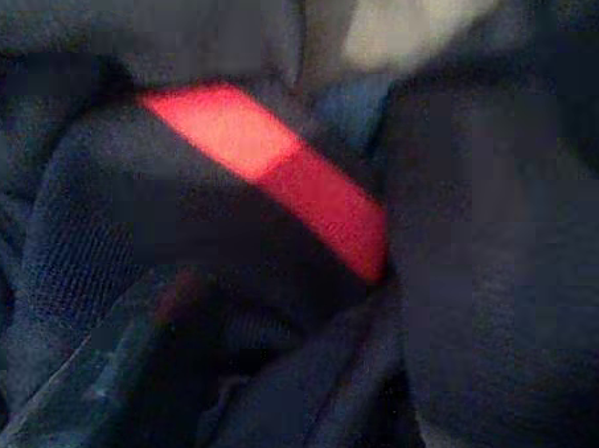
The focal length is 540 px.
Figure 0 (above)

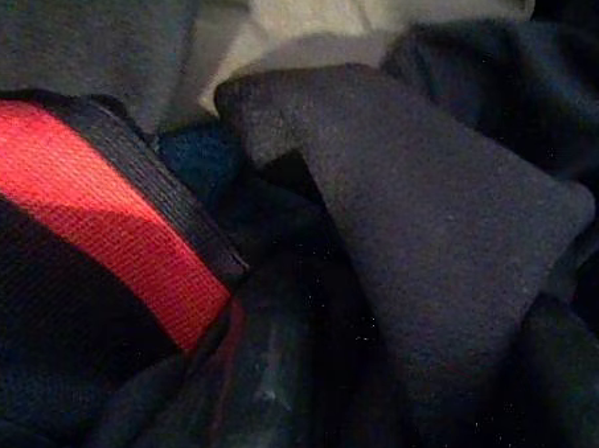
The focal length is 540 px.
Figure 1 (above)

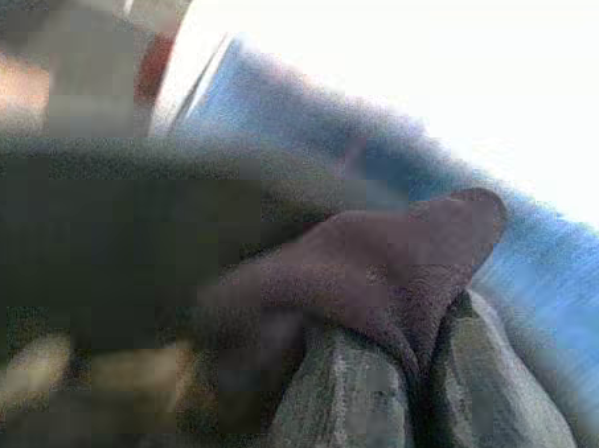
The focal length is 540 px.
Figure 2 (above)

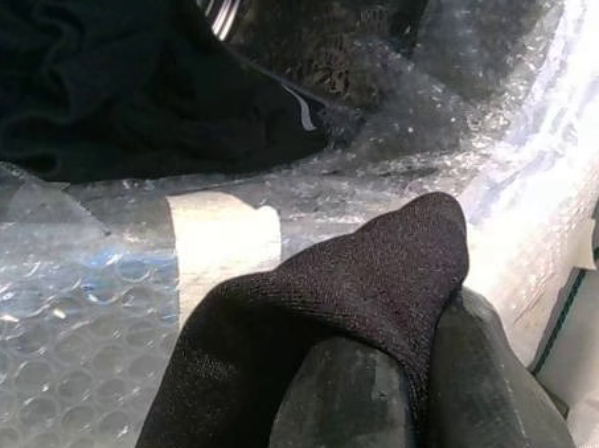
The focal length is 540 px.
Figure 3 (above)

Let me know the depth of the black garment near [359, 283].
3.0 inches
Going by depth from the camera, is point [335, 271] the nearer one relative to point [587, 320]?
yep
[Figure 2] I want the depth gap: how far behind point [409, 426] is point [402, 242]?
0.9 inches
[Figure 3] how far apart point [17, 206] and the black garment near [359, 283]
4.0 inches
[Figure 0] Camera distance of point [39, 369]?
3.7 inches
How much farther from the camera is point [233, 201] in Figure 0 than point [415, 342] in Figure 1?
1.8 inches
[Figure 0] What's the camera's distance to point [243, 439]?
3.7 inches
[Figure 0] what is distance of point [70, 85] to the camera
4.0 inches
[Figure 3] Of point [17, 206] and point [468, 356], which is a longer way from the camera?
point [17, 206]
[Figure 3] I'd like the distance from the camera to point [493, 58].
10.4 inches
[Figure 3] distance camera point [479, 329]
2.8 inches
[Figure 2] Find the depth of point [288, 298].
3.1 inches
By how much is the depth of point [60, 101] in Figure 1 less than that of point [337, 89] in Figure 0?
1.6 inches
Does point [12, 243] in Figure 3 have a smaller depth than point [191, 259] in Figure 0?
nope
